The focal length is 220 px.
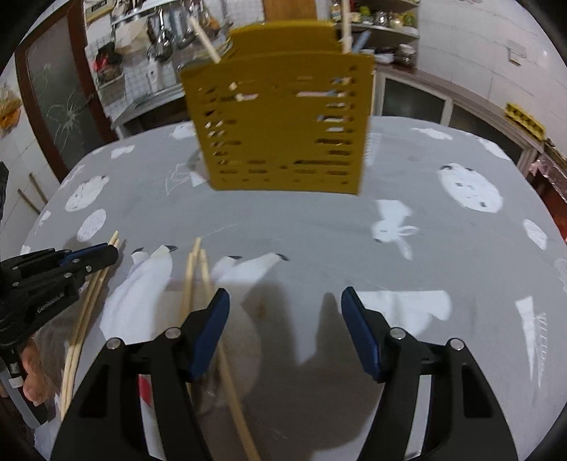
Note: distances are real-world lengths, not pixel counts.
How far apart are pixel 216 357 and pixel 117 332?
9.3cm

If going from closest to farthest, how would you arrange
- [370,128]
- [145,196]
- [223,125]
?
[223,125]
[145,196]
[370,128]

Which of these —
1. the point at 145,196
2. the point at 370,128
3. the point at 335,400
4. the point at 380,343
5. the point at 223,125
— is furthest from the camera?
the point at 370,128

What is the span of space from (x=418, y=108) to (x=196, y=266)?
55.43 inches

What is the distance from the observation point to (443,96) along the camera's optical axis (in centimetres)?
74.7

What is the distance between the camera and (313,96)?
139mm

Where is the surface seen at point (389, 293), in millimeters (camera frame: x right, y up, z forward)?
(73, -42, 135)

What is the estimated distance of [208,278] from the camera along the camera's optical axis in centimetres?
15.5

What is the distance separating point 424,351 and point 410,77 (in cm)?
140.7

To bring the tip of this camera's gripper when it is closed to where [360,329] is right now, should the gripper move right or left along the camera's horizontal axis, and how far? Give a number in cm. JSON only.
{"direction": "right", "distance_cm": 3.2}

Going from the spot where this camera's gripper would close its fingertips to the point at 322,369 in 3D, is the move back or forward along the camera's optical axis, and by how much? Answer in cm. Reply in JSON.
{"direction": "back", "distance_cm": 2.0}

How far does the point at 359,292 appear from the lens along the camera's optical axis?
139 millimetres

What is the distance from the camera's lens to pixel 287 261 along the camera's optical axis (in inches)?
6.30

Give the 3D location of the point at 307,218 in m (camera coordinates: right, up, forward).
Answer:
(0.020, 0.012, 0.186)

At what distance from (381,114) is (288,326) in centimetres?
156.8

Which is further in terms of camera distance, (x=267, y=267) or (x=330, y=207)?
(x=330, y=207)

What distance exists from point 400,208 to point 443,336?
0.394ft

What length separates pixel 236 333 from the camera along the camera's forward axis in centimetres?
12.7

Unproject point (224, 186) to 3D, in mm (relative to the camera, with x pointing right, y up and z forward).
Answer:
(-63, 48, 219)

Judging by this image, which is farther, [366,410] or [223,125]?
[223,125]

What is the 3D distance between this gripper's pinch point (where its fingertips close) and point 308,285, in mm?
23

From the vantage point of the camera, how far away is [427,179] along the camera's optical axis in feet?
0.680

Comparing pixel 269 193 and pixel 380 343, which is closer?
pixel 380 343

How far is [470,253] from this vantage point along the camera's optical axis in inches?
5.66

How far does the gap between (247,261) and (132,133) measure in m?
1.040

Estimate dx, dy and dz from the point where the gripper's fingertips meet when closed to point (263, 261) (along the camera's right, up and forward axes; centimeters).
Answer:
(-1.7, 1.5, 3.2)

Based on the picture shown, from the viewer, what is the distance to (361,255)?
0.157 meters
